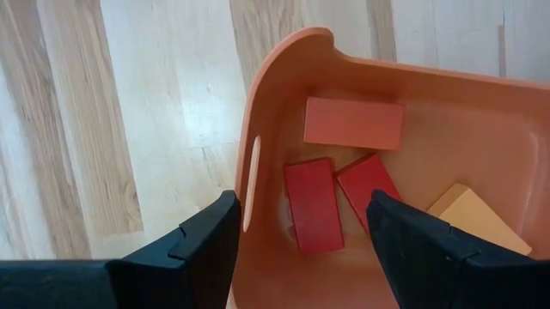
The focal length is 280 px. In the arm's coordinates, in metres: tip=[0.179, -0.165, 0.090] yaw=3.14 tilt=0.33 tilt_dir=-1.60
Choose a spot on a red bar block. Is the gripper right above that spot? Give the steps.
Red bar block: at (308, 175)
Going straight down, the gripper lands at: (291, 183)
Gap right in the image ≈ 0.011 m
Gap up in the image ≈ 0.006 m
Image right, in the arm's axes = (cos(yaw), sin(yaw)) = (cos(3.14), sin(3.14)) = (-1.000, 0.002)
Image up, in the arm's axes = (-sin(yaw), cos(yaw)) = (-0.002, -1.000)
Move = gap right × image right + gap up × image up = 0.011 × (-1.000, 0.002) + 0.006 × (-0.002, -1.000) = (-0.011, -0.006) m
Goal = tip + move = (0.179, -0.165) + (-0.011, -0.006) = (0.168, -0.171) m
Distance to move = √((-0.011)² + (-0.006)²) = 0.013 m
Lined up (within 0.02 m)? 0.013 < 0.02, so yes
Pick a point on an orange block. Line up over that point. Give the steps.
Orange block: at (356, 124)
Going straight down, the gripper lands at: (291, 183)
Gap right in the image ≈ 0.041 m
Gap up in the image ≈ 0.039 m
Image right, in the arm's axes = (cos(yaw), sin(yaw)) = (cos(3.14), sin(3.14)) = (-1.000, 0.002)
Image up, in the arm's axes = (-sin(yaw), cos(yaw)) = (-0.002, -1.000)
Move = gap right × image right + gap up × image up = 0.041 × (-1.000, 0.002) + 0.039 × (-0.002, -1.000) = (-0.041, -0.039) m
Goal = tip + move = (0.179, -0.165) + (-0.041, -0.039) = (0.138, -0.204) m
Distance to move = √((-0.041)² + (-0.039)²) = 0.057 m
Lined up already (within 0.02 m)? 0.057 ≥ 0.02, so no
